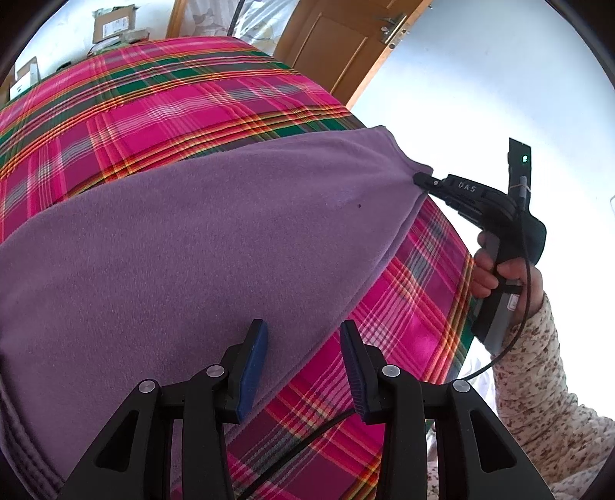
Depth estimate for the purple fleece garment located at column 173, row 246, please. 12.2 cm
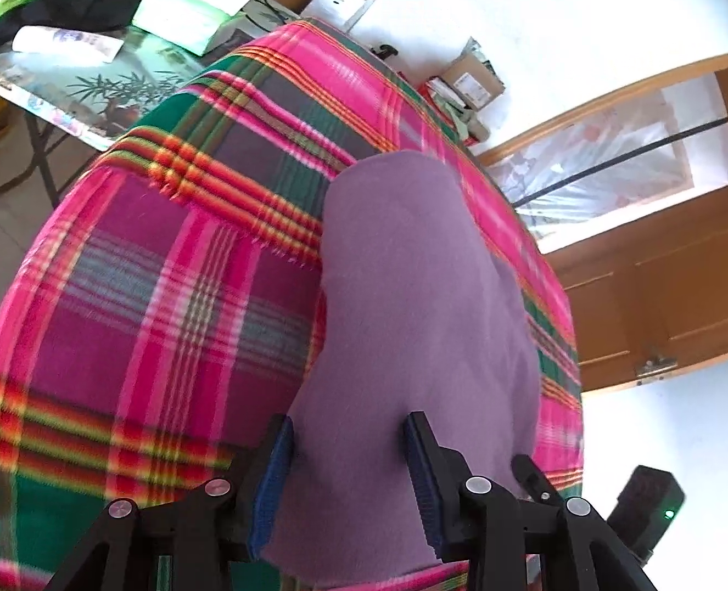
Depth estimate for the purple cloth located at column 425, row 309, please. 13.6 cm
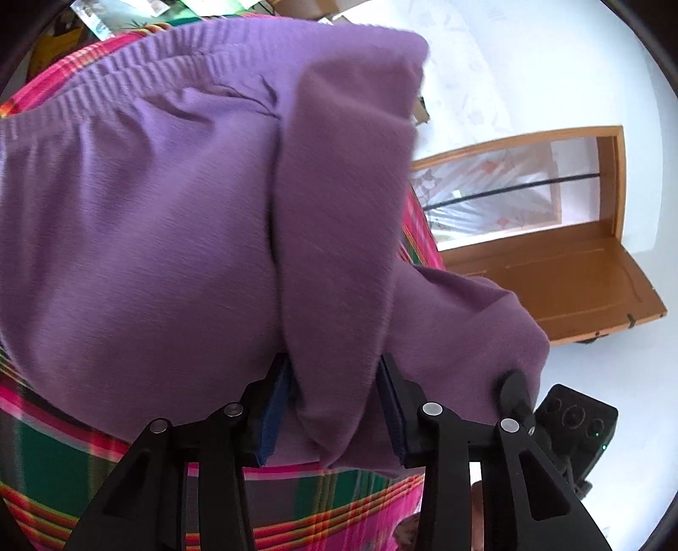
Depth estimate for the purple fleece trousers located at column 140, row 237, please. 7.5 cm
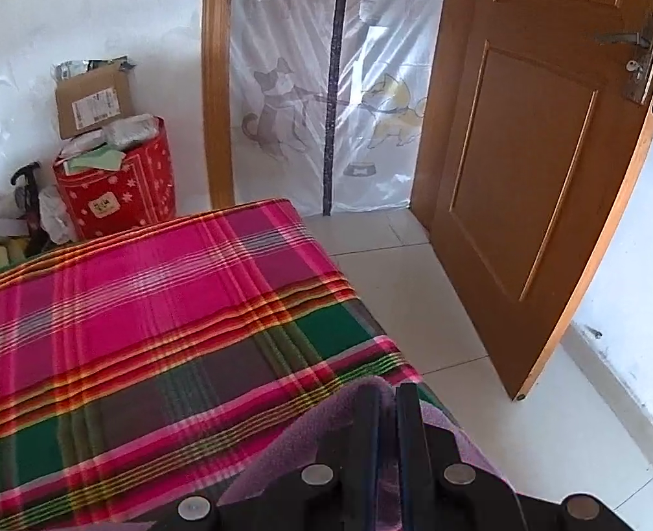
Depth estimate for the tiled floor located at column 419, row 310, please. 129.9 cm
